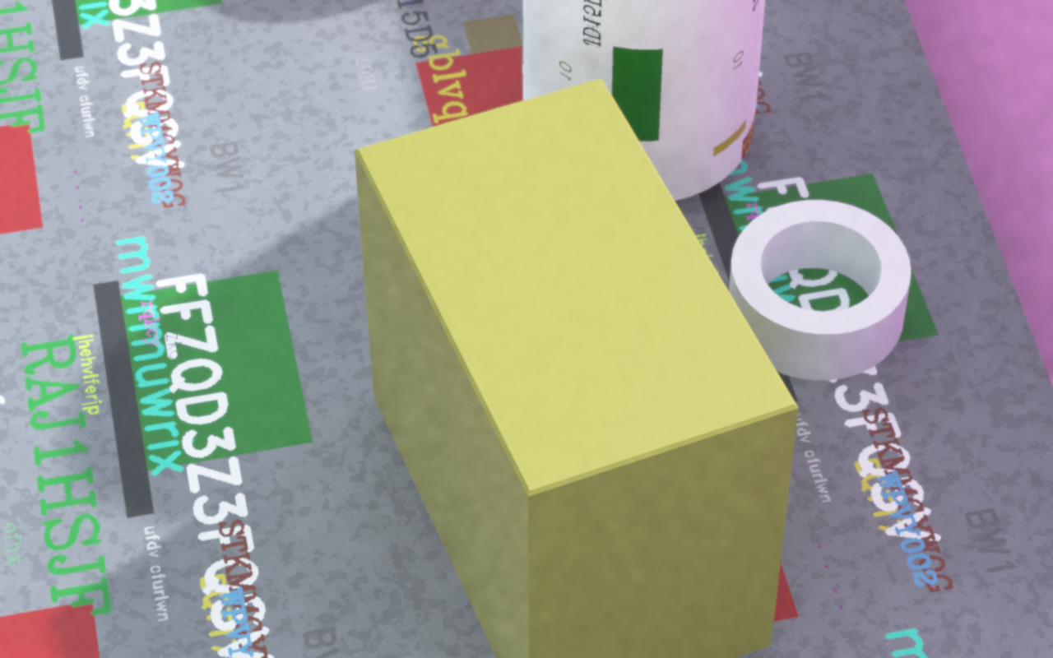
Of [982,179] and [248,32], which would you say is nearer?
[982,179]

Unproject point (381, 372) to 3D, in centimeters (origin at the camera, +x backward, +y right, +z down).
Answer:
(-68.3, -3.7, 1.1)

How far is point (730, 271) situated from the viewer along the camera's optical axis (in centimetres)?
73.2

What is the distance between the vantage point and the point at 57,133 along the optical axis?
0.77 m

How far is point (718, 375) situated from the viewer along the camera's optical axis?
0.59 meters

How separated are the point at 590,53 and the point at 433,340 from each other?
0.405 feet

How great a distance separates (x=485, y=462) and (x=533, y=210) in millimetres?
62

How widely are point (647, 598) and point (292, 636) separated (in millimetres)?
96

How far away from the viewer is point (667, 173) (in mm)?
731

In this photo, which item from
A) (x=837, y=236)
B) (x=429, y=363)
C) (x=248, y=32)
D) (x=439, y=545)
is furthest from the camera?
(x=248, y=32)

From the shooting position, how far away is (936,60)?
0.77 meters

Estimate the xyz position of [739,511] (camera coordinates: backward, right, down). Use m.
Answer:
(-0.602, 0.048, 0.041)

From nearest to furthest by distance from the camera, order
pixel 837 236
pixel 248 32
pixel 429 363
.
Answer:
pixel 429 363
pixel 837 236
pixel 248 32

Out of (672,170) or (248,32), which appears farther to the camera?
(248,32)

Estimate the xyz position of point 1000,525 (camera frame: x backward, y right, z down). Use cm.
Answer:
(-67.6, 12.0, 5.0)

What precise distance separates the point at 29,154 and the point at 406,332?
0.18 m

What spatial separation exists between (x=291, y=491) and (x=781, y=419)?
156mm

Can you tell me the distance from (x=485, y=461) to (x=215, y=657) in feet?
0.33

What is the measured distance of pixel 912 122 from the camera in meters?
0.77

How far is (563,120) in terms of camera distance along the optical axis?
636mm

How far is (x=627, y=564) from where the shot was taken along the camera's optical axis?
60.1cm

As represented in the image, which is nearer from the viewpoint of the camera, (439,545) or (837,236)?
(439,545)

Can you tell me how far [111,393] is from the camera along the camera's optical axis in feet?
2.31
